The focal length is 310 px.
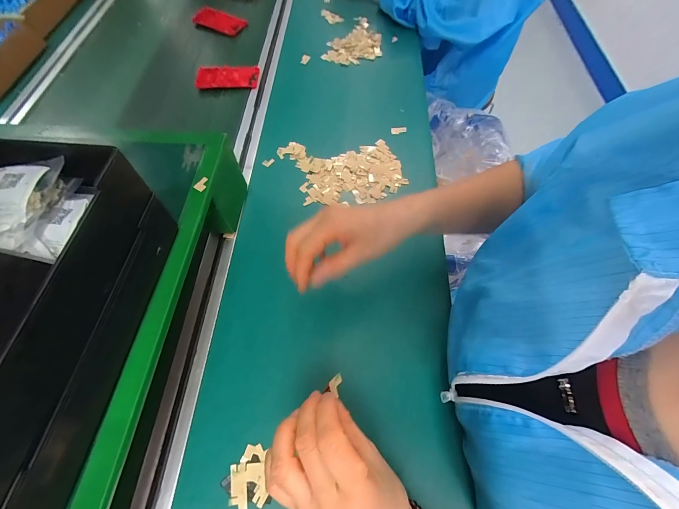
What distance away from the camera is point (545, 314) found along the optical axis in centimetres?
22.7

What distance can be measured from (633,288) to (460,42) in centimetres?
77.1

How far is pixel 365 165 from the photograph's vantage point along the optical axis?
1.696 ft

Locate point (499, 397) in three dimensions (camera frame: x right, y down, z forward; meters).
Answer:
(0.116, 0.104, 0.229)

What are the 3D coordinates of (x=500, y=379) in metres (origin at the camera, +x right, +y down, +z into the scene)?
(0.116, 0.089, 0.226)

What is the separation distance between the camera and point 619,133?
0.206m

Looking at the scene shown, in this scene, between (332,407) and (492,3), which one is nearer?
(332,407)

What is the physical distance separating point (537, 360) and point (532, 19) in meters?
0.885

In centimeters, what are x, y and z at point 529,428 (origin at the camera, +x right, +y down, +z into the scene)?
(12.8, 11.7, 21.2)

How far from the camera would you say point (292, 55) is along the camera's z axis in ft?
2.181

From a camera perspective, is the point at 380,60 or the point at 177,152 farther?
the point at 380,60

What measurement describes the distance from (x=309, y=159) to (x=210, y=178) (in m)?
0.198

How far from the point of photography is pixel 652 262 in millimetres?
169

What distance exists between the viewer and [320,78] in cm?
68.6

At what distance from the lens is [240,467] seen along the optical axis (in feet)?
1.075

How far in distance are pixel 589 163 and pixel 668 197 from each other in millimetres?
47

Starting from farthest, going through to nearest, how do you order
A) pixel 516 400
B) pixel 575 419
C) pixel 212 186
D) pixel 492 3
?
pixel 492 3, pixel 212 186, pixel 516 400, pixel 575 419

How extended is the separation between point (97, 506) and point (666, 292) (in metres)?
0.387

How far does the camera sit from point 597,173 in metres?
0.214

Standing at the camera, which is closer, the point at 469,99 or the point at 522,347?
the point at 522,347

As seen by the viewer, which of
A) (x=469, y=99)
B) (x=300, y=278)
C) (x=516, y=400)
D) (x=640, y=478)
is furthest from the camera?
(x=469, y=99)

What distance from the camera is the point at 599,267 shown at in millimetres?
208

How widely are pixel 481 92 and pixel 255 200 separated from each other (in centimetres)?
80.2
